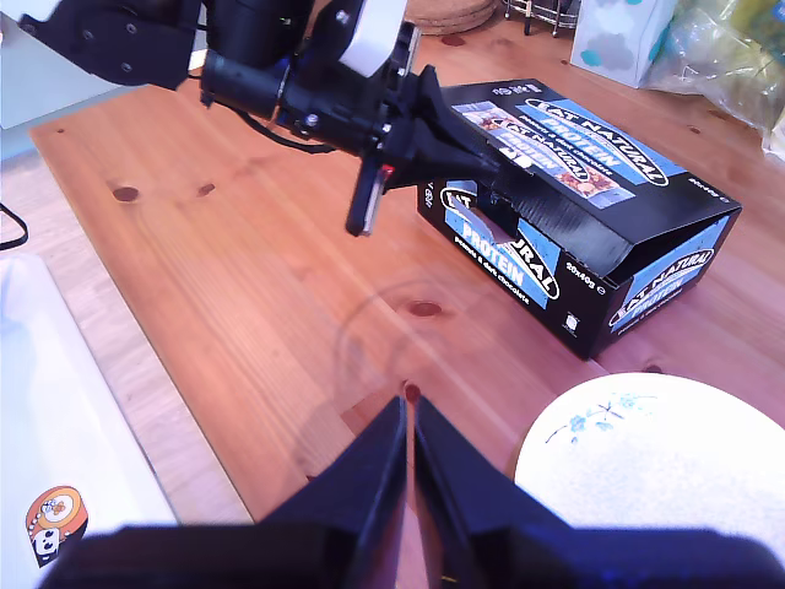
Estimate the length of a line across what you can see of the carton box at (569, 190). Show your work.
True span ≈ 16.8 cm
Edges: (507, 290), (609, 126)
Apparent span = sqrt((609 - 507)^2 + (290 - 126)^2) = 193 px
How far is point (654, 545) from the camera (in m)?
0.055
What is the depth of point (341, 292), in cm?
49.7
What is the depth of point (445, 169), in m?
0.381
